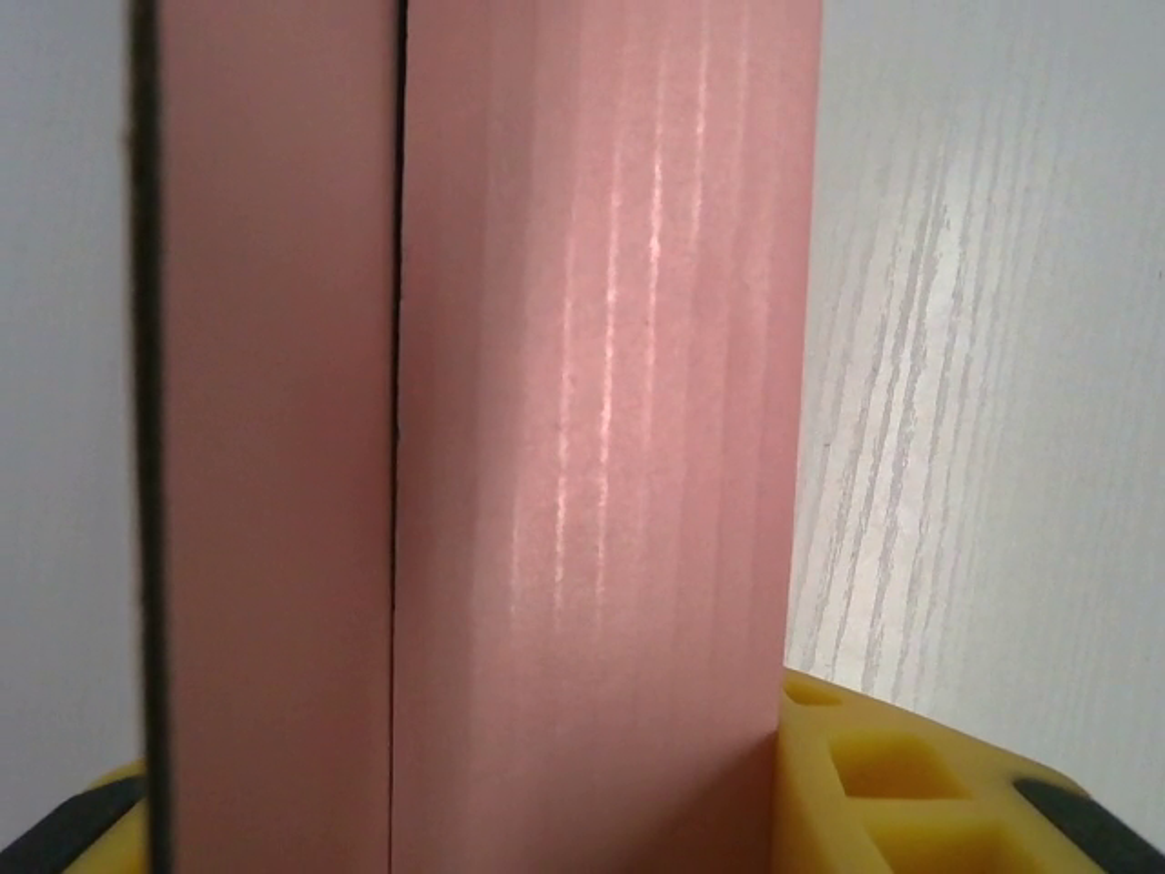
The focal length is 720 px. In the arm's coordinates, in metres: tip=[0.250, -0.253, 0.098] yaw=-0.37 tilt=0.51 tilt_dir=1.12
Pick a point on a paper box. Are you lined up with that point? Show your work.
Paper box: at (583, 456)
Where the gripper would land: (591, 701)
Gap right in the image ≈ -0.002 m
Gap up in the image ≈ 0.032 m
Image right, in the arm's axes = (cos(yaw), sin(yaw)) = (cos(-0.37), sin(-0.37)) = (0.932, -0.362)
Image up, in the arm's axes = (-sin(yaw), cos(yaw)) = (0.362, 0.932)
Move = gap right · image right + gap up · image up = -0.002 · (0.932, -0.362) + 0.032 · (0.362, 0.932) = (0.010, 0.031) m
Goal = tip + move = (0.250, -0.253) + (0.010, 0.031) = (0.260, -0.222) m
Length of the move = √(0.010² + 0.031²) = 0.033 m
Lined up (within 0.02 m)? 0.033 ≥ 0.02, so no
